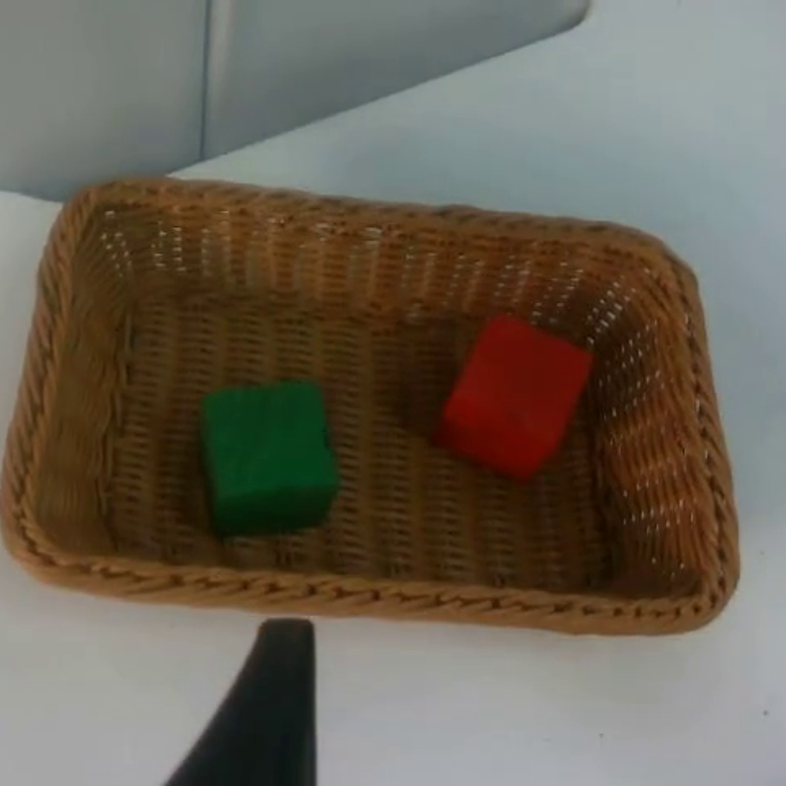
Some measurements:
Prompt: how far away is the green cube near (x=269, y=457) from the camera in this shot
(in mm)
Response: Roughly 402 mm.

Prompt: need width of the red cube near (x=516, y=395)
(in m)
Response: Roughly 0.050 m.

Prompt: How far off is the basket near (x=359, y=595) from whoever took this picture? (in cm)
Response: 37.9 cm or so.

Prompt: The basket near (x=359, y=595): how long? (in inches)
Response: It's about 11.5 in long.

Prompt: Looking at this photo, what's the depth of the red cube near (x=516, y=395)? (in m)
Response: Somewhere near 0.428 m.

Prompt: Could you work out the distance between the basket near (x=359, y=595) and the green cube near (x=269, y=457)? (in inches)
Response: About 2.6 in apart.

